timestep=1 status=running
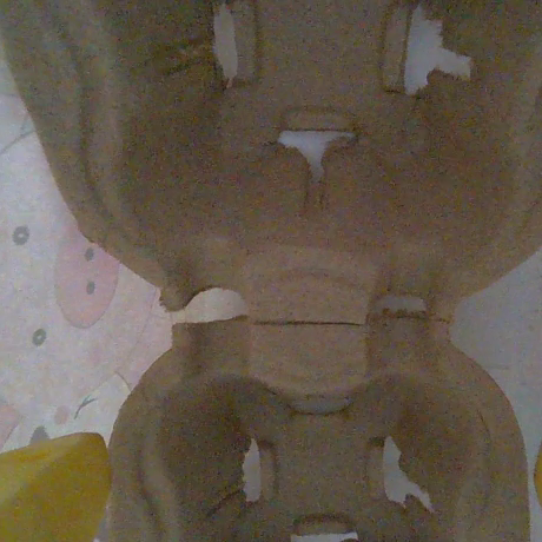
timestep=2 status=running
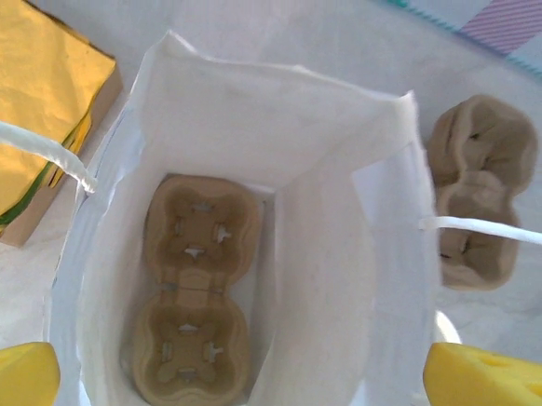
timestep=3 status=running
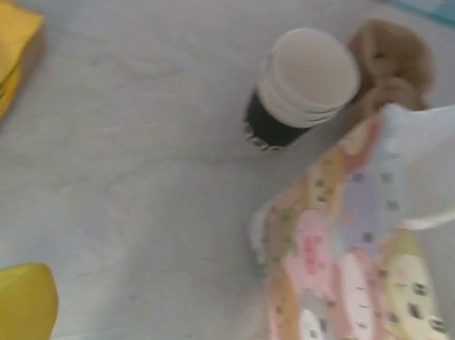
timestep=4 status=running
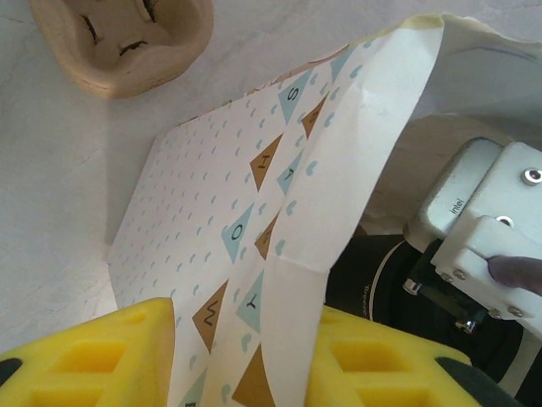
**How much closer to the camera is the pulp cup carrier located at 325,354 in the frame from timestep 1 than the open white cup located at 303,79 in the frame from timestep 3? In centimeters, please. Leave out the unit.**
27.9

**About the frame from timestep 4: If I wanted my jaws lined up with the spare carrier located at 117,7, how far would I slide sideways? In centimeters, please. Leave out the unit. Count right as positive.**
-7.7

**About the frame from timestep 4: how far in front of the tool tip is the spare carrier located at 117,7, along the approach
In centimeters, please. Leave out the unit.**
23.2

